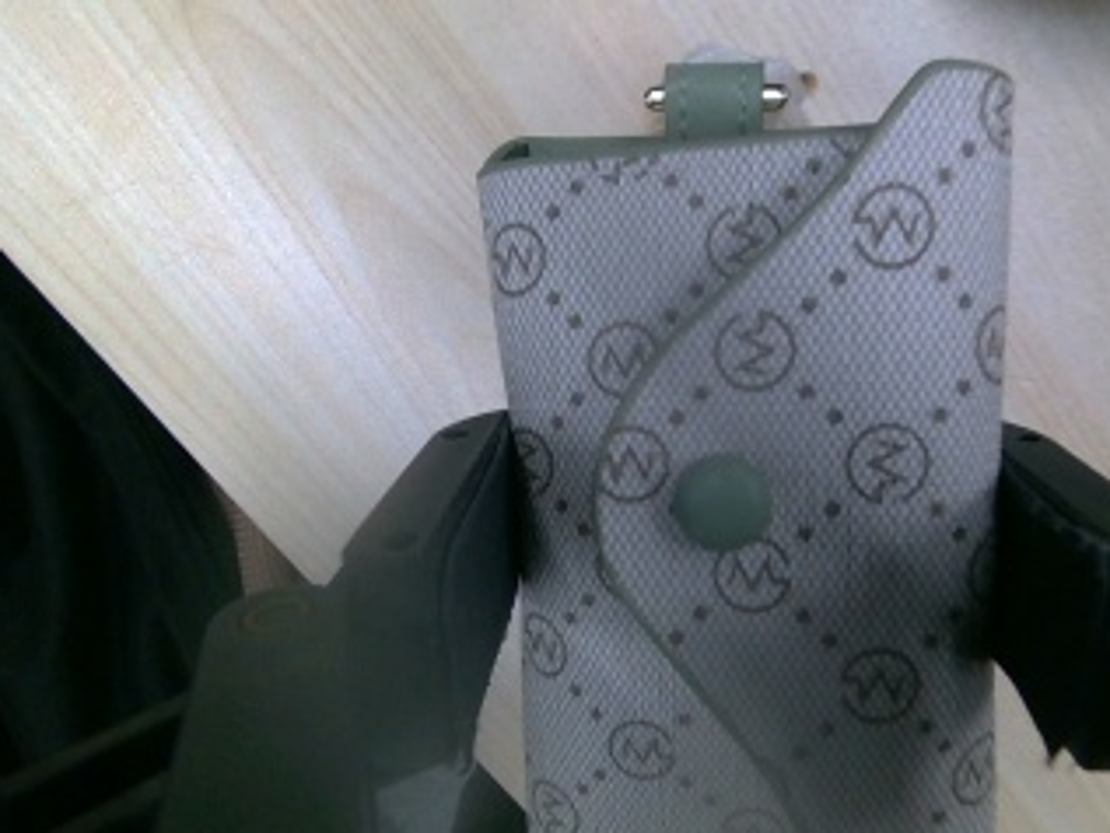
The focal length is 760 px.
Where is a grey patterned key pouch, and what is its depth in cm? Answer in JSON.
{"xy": [751, 274], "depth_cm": 7.2}
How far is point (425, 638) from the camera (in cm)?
6.8
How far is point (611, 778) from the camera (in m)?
0.087
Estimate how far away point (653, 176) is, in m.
0.076
